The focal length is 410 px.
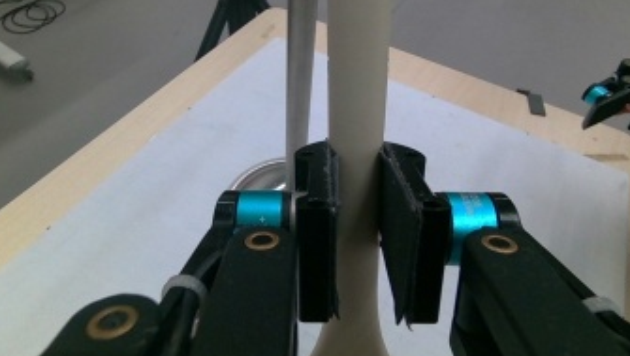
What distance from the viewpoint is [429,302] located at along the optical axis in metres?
0.081

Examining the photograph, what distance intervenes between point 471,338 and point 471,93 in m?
0.568

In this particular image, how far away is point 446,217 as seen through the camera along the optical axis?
0.247 ft

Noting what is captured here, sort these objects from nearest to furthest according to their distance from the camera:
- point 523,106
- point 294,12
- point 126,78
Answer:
point 294,12 → point 523,106 → point 126,78

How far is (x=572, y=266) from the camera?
40.3 cm

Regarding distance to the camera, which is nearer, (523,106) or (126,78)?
(523,106)

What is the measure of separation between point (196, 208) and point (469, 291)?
1.238 ft

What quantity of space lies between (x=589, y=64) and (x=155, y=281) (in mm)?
1978

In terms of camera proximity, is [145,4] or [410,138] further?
[145,4]

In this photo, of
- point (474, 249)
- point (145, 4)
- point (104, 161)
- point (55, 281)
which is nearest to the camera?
point (474, 249)

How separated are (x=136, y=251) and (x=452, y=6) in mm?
2005

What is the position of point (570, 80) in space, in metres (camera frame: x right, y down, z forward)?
(1.050, -0.402, 1.644)

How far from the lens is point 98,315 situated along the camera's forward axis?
5.7 cm

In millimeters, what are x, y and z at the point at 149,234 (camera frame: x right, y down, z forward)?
(-160, 54, 397)

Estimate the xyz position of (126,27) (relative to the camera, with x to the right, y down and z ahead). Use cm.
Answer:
(-78.2, -62.6, 166.2)

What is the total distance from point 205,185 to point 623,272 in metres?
0.430

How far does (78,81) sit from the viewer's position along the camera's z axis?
1445 millimetres

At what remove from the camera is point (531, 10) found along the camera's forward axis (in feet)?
6.487

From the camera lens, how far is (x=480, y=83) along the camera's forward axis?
60.4 centimetres

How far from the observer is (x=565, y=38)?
1841 mm

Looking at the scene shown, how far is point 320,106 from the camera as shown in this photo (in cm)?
52.6

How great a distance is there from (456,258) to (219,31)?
1.439 m

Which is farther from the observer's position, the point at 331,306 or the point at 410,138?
the point at 410,138
